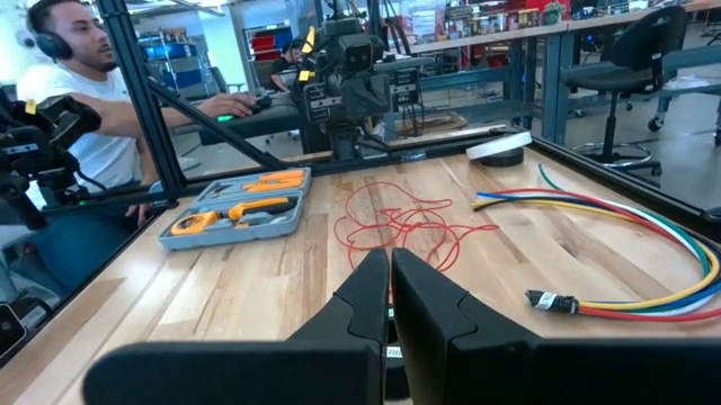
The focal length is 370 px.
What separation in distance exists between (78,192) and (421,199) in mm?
721

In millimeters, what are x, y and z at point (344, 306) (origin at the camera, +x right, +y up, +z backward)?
(-3, -20, -69)

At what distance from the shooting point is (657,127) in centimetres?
312.2

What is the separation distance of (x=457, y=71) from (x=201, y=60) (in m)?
3.613

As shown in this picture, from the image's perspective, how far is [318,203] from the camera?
2.052 feet

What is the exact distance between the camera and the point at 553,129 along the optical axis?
105.10 inches

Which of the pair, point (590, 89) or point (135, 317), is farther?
point (590, 89)

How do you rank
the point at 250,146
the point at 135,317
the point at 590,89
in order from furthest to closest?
the point at 590,89, the point at 250,146, the point at 135,317

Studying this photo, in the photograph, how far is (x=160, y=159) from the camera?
72.2cm

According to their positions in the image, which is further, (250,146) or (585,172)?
(250,146)

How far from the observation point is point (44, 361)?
35.2 cm

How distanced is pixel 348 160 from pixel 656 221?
0.518 metres

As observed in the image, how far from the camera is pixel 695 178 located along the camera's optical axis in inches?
89.85

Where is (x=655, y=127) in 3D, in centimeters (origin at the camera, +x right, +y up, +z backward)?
(256.3, 64.2, -311.5)

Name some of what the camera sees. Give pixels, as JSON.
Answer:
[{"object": "person", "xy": [110, 116]}, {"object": "wire", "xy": [401, 225]}]

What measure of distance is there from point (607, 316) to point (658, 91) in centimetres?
265.2

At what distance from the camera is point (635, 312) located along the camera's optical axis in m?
0.296

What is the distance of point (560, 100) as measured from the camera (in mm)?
2582
